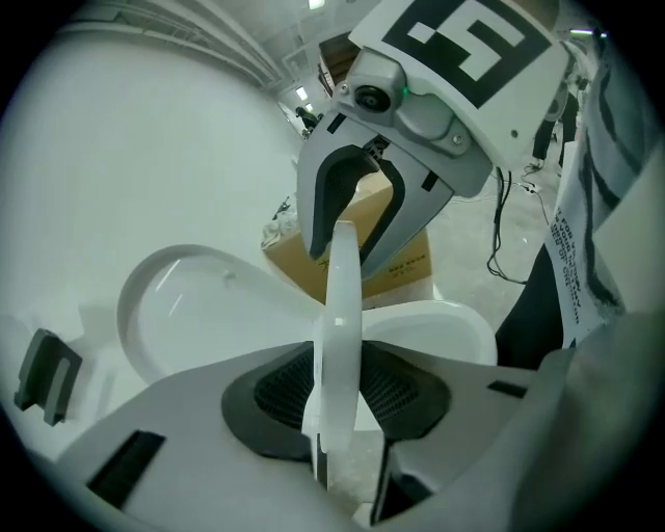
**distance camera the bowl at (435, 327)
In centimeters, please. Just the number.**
42.7

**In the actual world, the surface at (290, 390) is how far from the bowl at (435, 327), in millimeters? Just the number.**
517

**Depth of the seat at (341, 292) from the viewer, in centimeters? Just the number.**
10.1

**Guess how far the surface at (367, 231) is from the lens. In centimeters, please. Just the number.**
70.7

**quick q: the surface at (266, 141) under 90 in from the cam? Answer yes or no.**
Yes

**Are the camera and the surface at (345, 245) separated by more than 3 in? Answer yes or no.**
Yes

